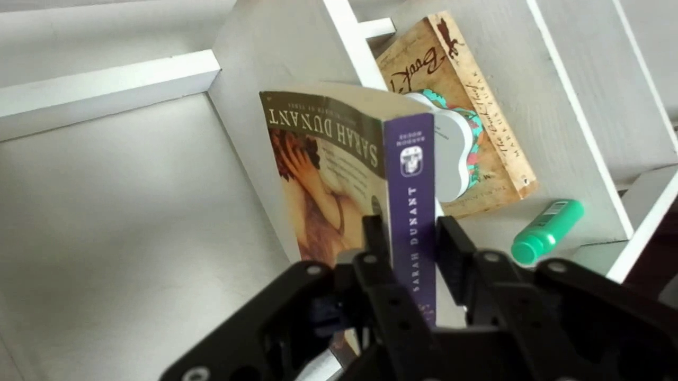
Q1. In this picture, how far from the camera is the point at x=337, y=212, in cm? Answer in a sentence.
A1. I'd say 19.9 centimetres.

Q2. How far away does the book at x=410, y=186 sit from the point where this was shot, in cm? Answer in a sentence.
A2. That's 15.0 centimetres.

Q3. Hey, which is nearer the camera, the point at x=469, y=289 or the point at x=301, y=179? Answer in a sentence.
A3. That would be the point at x=469, y=289.

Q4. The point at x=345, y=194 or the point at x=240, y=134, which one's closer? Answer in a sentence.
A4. The point at x=345, y=194 is closer.

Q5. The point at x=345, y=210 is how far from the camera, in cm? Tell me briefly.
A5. About 19.0 centimetres from the camera.

